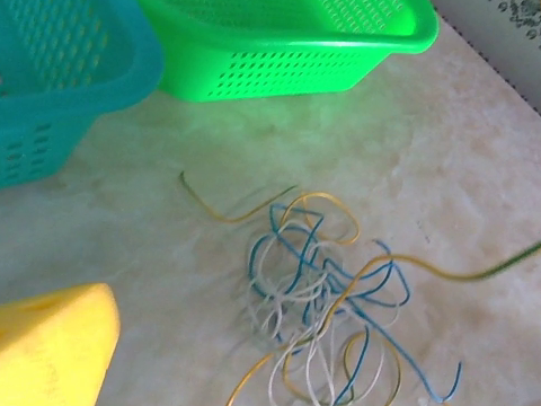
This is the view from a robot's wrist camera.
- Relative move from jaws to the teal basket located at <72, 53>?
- left: 144 millimetres, up: 13 millimetres, forward: 166 millimetres
